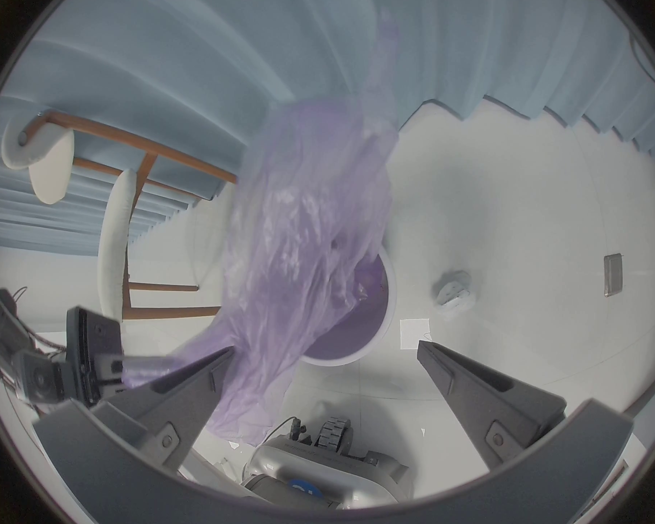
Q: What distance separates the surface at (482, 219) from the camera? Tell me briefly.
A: 354 mm from the camera.
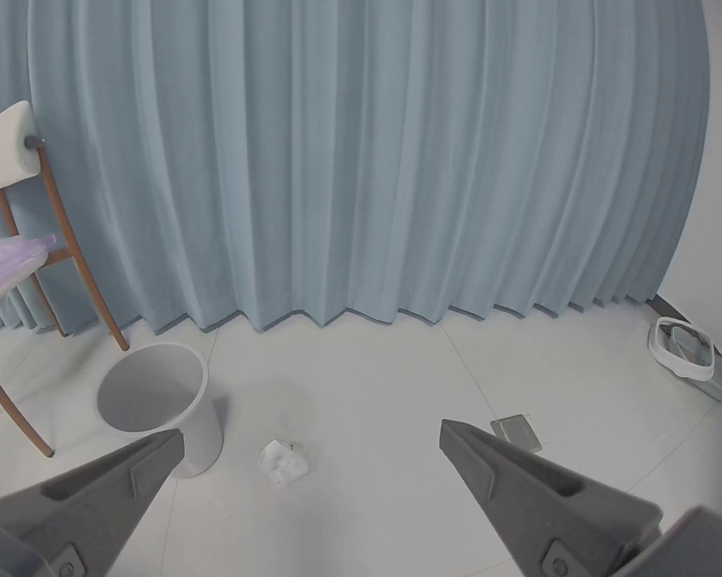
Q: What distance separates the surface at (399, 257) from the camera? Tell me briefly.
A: 819 mm from the camera.
